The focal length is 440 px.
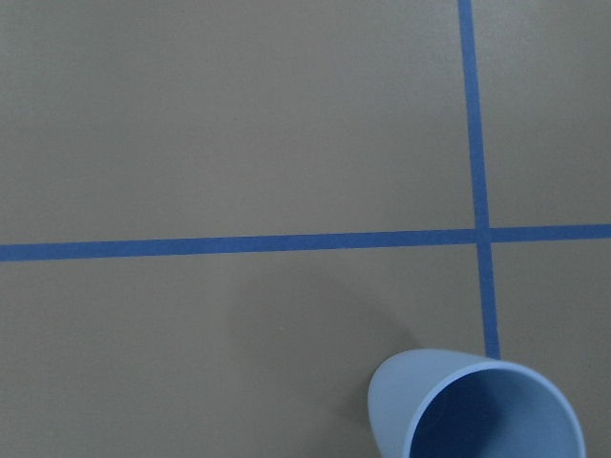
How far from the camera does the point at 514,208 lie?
306mm

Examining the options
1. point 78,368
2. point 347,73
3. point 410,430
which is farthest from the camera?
point 347,73

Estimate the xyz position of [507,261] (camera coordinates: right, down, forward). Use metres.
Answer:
(0.137, 0.021, 0.301)

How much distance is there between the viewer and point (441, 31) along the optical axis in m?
0.31

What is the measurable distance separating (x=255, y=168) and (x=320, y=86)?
0.07m

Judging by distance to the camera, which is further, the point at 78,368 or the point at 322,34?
the point at 322,34

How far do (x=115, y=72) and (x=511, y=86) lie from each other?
10.65 inches

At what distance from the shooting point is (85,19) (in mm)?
290

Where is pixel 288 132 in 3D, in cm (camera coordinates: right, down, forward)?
(-1.1, -6.6, 29.6)

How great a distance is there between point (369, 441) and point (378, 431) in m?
0.06

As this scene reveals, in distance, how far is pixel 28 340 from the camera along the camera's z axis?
26.8 cm

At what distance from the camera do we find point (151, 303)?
0.907 ft

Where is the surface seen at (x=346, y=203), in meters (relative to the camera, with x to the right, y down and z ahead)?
(0.027, -0.019, 0.295)

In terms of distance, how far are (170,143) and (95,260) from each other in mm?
87

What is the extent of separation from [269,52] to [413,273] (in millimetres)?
177

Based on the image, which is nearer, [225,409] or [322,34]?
[225,409]

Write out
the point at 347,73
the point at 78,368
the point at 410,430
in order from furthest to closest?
the point at 347,73 > the point at 78,368 > the point at 410,430

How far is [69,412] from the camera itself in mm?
266

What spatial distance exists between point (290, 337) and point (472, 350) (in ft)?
0.39

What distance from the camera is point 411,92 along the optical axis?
0.31 meters

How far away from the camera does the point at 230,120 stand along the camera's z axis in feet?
0.96

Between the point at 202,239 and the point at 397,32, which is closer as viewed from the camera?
the point at 202,239

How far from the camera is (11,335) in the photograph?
0.876 ft
